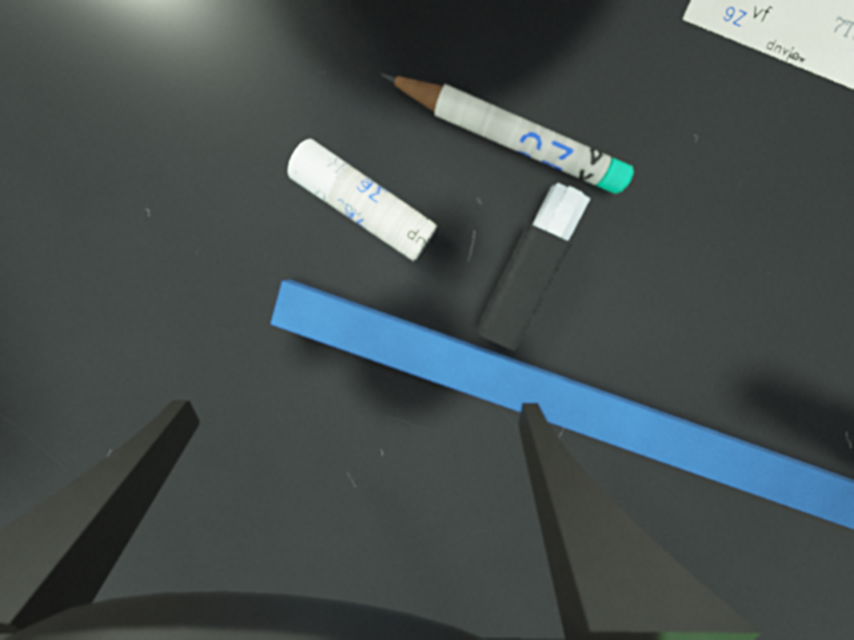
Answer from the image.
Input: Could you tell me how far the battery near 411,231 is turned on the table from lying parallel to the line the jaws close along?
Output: ~34°.
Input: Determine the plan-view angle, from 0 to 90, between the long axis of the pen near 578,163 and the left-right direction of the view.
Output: ~22°.
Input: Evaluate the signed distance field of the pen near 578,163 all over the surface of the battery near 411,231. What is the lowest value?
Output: ~1.1 in.
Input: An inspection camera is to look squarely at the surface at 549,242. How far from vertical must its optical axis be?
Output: ~1°.
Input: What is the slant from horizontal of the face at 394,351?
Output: ~0°.
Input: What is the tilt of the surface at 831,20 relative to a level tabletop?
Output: ~0°.
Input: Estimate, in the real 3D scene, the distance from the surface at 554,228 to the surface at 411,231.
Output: ~1.8 in.
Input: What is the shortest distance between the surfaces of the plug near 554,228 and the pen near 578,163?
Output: ~0.2 in.
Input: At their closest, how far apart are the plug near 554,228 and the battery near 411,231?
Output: ~1.1 in.
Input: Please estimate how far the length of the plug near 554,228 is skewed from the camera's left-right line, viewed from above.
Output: ~66°.
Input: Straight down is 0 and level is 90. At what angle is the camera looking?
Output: ~12°.
